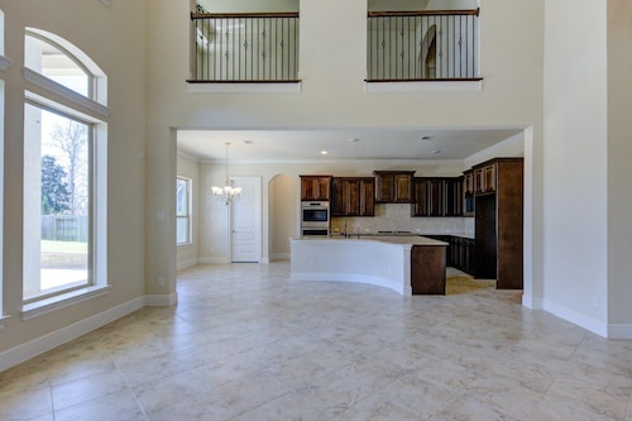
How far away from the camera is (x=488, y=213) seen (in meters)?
6.59

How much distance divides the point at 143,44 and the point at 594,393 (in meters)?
5.91

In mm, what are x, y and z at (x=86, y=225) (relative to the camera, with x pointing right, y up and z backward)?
(-2547, -171, -3673)

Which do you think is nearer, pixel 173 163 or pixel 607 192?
pixel 607 192

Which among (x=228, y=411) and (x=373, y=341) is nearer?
(x=228, y=411)

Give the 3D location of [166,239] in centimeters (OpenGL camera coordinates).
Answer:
(-203, -40, -445)

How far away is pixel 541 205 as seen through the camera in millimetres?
4196

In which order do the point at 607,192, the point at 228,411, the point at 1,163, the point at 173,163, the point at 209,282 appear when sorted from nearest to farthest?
the point at 228,411
the point at 1,163
the point at 607,192
the point at 173,163
the point at 209,282

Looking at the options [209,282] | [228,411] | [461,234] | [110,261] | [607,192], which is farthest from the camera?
[461,234]

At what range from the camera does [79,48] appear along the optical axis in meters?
3.35

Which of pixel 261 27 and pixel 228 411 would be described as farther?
pixel 261 27

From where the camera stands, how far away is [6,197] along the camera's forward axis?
8.62 feet

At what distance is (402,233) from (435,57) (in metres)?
4.20

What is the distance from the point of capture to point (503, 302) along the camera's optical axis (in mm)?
4565

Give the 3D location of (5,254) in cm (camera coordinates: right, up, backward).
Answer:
(-243, -35, -261)

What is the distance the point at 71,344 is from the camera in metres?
3.10

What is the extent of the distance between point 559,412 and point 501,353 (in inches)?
35.7

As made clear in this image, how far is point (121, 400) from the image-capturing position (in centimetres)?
214

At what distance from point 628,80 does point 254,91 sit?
4.17 metres

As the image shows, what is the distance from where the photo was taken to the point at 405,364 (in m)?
2.63

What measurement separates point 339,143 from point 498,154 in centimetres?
335

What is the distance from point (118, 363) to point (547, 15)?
6.14m

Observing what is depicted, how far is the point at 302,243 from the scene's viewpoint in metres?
6.34
